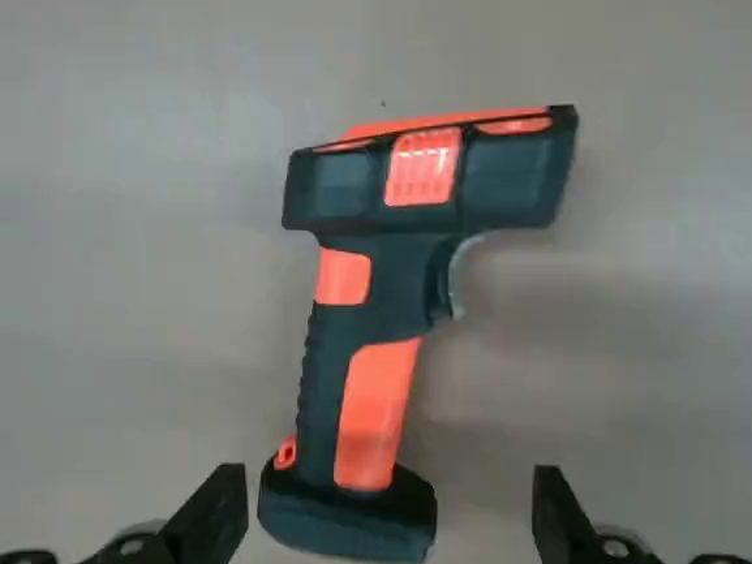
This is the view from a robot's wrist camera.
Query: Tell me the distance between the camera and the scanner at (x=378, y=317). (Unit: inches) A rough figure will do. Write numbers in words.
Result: Seven inches.
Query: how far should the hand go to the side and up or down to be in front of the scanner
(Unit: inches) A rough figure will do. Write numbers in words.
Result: Left by zero inches / up by two inches.
